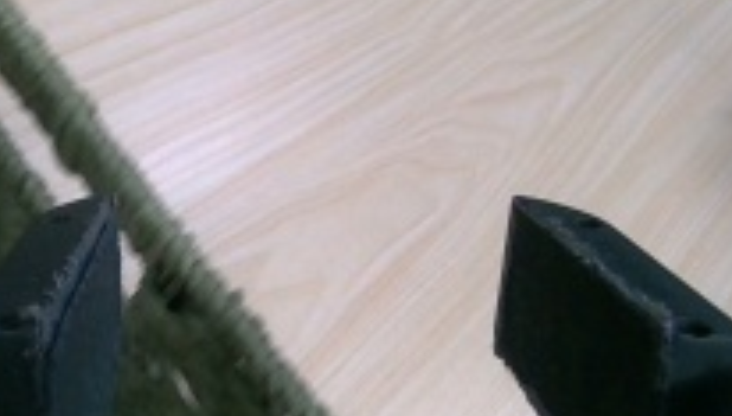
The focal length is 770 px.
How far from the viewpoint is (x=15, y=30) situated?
0.149m

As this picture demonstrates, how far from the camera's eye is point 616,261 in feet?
0.285

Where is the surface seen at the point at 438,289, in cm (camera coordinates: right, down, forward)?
(2.8, 3.3, 32.0)

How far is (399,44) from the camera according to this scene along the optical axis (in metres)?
0.384

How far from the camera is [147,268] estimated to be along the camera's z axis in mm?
153

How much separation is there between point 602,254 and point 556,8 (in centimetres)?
40.0

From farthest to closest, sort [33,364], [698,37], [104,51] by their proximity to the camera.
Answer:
[698,37] → [104,51] → [33,364]

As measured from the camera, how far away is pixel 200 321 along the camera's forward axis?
0.151 m

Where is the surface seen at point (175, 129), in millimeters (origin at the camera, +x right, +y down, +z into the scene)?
(-76, -31, 298)

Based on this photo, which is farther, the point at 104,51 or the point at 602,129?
the point at 602,129

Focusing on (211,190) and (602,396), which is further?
(211,190)

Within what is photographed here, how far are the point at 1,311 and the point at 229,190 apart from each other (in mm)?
229

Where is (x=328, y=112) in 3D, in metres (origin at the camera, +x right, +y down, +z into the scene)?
(-0.018, -0.042, 0.341)

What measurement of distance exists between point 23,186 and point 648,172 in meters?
0.329

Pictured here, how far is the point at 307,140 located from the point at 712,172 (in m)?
0.241

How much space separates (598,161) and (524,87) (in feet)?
0.172

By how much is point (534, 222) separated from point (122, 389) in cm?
14.9

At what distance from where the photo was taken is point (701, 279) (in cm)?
39.8

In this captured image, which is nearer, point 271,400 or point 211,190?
point 271,400

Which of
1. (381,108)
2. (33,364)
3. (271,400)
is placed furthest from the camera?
(381,108)

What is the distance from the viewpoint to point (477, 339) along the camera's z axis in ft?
1.041

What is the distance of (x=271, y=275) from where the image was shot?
0.287 meters

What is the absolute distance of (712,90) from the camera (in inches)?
19.29
